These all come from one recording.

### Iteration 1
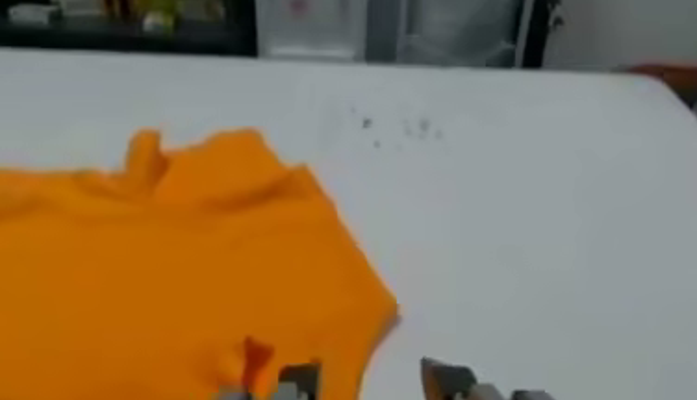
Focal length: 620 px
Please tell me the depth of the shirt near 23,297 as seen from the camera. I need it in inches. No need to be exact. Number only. 15

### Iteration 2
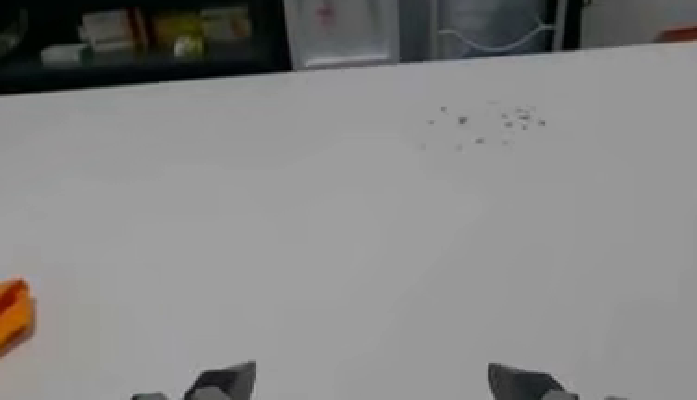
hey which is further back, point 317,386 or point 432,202 point 432,202
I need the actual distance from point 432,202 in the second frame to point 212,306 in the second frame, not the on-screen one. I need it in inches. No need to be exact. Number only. 7
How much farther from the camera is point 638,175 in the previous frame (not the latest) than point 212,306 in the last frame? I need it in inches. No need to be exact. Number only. 6
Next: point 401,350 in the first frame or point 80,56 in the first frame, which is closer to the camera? point 401,350 in the first frame
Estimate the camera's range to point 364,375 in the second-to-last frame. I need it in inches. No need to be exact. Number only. 13
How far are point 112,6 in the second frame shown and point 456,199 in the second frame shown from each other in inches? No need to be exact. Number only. 71
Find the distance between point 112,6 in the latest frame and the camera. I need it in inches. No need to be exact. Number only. 77
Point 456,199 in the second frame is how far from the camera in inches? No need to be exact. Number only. 18
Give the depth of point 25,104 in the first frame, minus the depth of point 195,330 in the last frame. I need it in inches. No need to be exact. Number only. 10
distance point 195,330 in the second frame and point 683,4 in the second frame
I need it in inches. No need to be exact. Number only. 79
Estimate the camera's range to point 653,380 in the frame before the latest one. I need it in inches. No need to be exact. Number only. 13
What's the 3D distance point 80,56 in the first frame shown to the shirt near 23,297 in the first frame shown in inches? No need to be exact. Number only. 17
